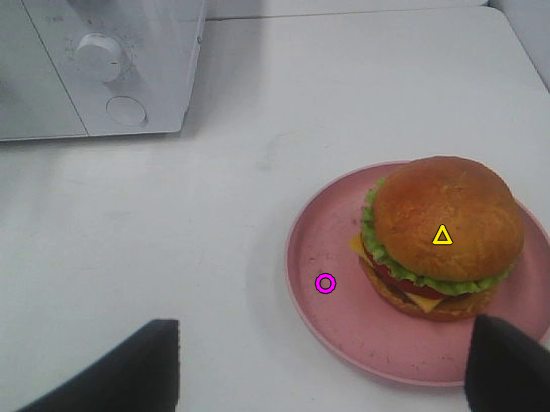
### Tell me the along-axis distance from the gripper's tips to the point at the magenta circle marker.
26.3 cm

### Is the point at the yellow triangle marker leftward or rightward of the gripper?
right

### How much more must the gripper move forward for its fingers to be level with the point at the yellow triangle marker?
19.8 cm

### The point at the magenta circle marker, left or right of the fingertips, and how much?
right by 0.7 cm

